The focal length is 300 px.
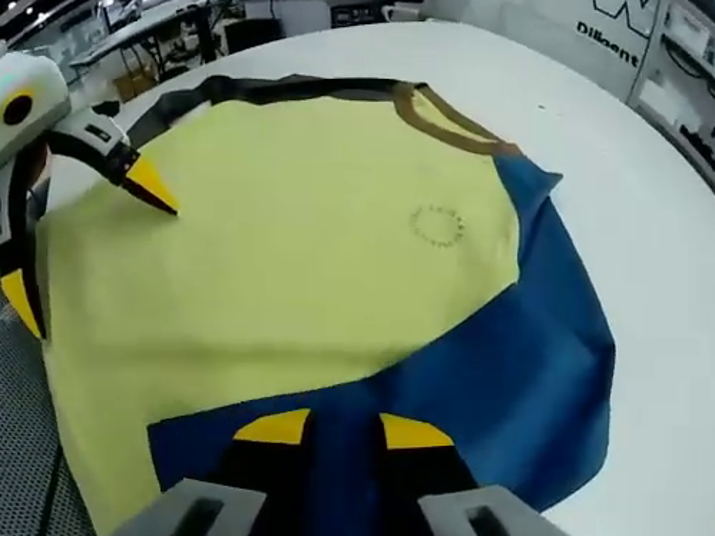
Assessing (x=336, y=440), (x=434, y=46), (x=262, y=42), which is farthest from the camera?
(x=262, y=42)

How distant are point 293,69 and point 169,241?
31.6cm

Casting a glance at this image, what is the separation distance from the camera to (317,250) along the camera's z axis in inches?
6.66

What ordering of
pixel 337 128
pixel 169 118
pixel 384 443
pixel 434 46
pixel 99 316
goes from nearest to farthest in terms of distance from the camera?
pixel 384 443 → pixel 99 316 → pixel 337 128 → pixel 169 118 → pixel 434 46

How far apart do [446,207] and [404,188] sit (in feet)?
0.101

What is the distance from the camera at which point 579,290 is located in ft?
0.510

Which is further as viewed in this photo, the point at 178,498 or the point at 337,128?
the point at 337,128

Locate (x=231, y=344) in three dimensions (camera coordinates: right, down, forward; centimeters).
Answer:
(-6.1, 3.7, 13.6)

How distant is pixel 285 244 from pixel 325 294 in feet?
0.133

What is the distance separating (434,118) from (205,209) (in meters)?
0.218

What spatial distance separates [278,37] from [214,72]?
6.830ft

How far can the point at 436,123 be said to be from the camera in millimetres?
252

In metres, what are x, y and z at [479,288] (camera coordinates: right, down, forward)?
(0.068, 0.011, 0.159)

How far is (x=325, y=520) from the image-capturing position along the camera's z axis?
0.090 meters

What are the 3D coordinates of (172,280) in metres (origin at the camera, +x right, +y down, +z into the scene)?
(-0.108, 0.007, 0.154)

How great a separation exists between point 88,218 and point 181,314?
6.33 inches

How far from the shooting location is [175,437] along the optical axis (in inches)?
4.18

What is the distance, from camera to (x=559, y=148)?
0.265 m

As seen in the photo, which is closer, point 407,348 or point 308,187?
point 407,348

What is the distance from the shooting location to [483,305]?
0.152 m

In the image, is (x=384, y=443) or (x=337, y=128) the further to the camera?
(x=337, y=128)

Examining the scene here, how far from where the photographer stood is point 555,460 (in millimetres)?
104

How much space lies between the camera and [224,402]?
12.0 cm
